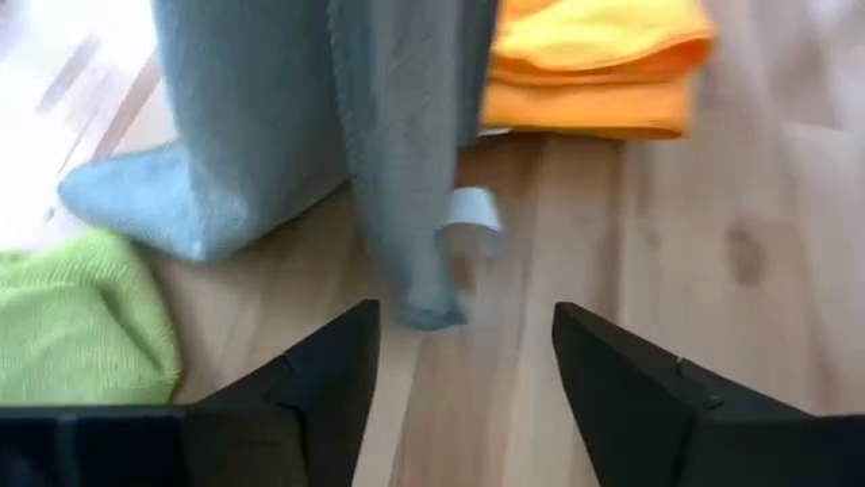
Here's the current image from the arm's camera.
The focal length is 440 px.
<question>Keeping the orange towel at pixel (596, 58) where it is, which way must the lime green towel at pixel (88, 344) be moved to reach it, right or left?</question>
<answer>right</answer>
<question>Does the orange towel at pixel (596, 58) need to move down or up in the image so that it reaches the lime green towel at pixel (88, 344)?</question>
<answer>down</answer>
<question>Moving forward 7.6 cm, would the gripper's fingertips go farther than the orange towel at pixel (596, 58)? Yes or no?</question>
<answer>No</answer>
